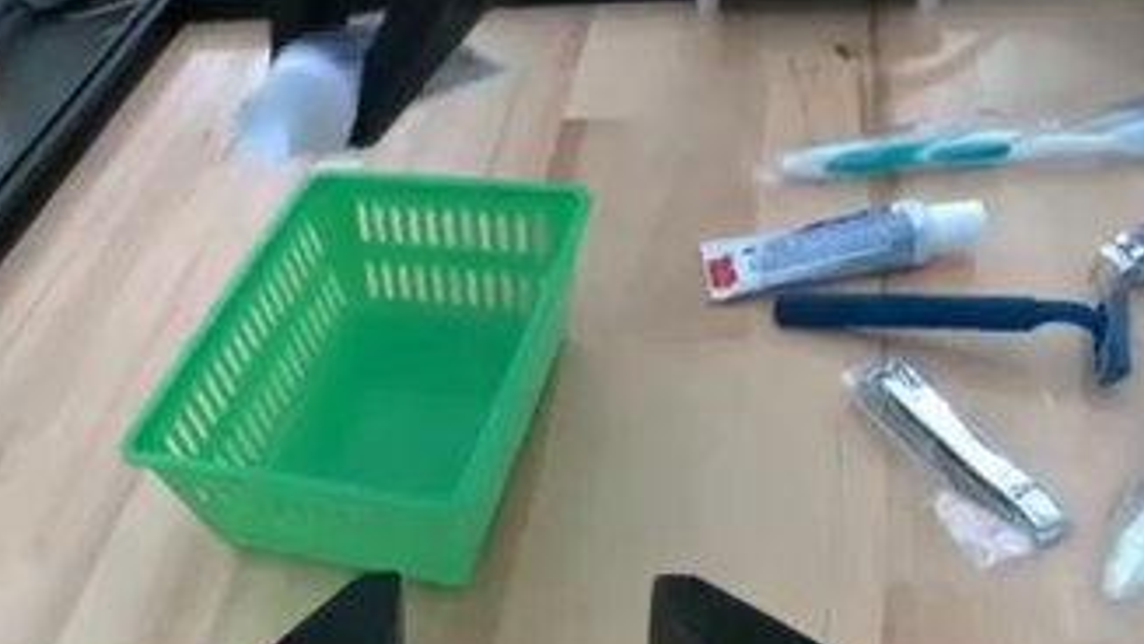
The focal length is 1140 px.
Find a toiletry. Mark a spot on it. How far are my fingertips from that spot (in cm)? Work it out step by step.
Where the fingertips would meet: at (534, 635), depth ≈ 11.0 cm
Toiletry: at (876, 239), depth ≈ 42.1 cm
Forward = object depth - fingertip depth = 42.1 - 11.0 = 31.1 cm
Right of the fingertips ≈ 15.6 cm
Down from the fingertips ≈ -9.3 cm
Total distance = √(forward² + right² + down²) = √(31.1² + 15.6² + (-9.3)²) = 36.0 cm
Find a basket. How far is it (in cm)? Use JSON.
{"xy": [330, 428], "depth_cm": 41.3}
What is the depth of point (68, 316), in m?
0.494
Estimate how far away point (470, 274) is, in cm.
42.8
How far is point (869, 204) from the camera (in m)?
0.458
